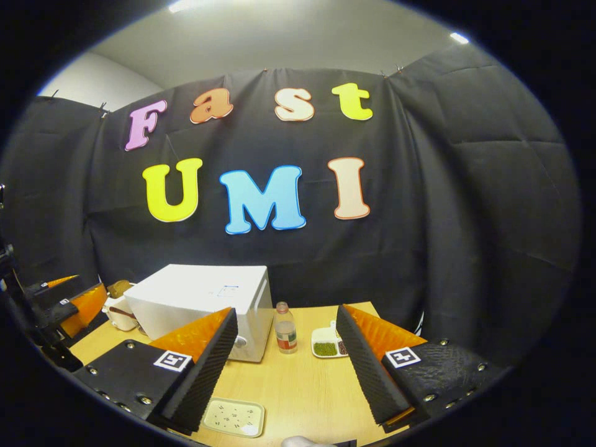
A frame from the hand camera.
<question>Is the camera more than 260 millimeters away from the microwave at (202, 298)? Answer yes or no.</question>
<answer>Yes</answer>
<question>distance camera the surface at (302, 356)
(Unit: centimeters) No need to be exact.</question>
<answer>48</answer>
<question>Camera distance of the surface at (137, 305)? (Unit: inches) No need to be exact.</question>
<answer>15</answer>
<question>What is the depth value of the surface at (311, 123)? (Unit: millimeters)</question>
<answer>818</answer>
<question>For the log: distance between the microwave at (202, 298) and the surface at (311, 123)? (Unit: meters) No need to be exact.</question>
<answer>0.89</answer>
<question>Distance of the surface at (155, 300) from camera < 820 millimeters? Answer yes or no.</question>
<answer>Yes</answer>
